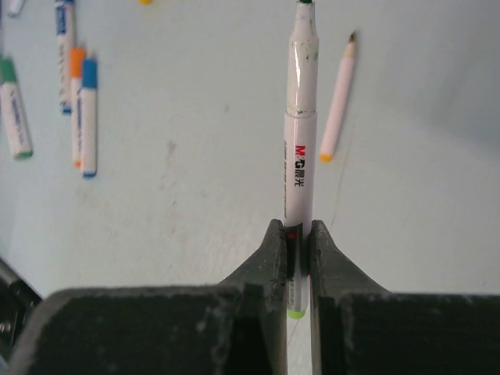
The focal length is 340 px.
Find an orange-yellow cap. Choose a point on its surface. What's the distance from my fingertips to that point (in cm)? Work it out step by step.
Where the fingertips would meet: at (299, 228), depth: about 14.9 cm
Orange-yellow cap: at (78, 54), depth: about 34.3 cm
Forward = object depth - fingertip depth = 34.3 - 14.9 = 19.4 cm
Right of the fingertips: about -22.9 cm
Down from the fingertips: about -15.6 cm
Distance = sqrt(forward^2 + right^2 + down^2) = sqrt(19.4^2 + (-22.9)^2 + (-15.6)^2) = 33.8 cm
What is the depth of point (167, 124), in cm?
30.9
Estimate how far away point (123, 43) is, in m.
0.324
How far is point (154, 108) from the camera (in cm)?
31.4
